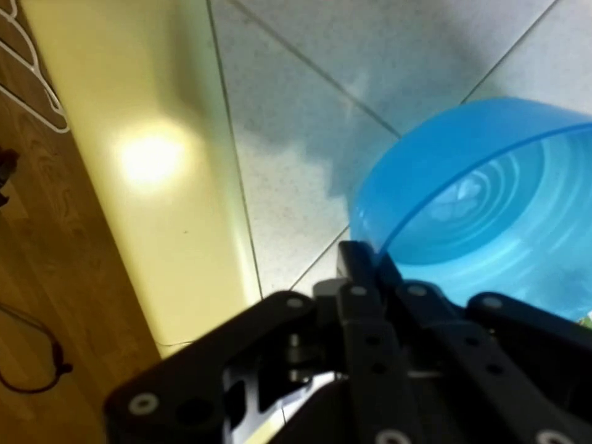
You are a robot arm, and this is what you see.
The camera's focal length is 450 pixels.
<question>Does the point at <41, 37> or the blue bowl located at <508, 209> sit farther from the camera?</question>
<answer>blue bowl located at <508, 209></answer>
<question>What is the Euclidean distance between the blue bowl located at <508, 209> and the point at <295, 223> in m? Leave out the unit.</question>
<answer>0.098</answer>
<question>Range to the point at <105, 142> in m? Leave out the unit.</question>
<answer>0.155</answer>
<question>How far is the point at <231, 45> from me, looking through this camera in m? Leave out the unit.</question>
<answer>0.150</answer>
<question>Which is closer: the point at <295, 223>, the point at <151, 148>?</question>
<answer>point at <151, 148></answer>
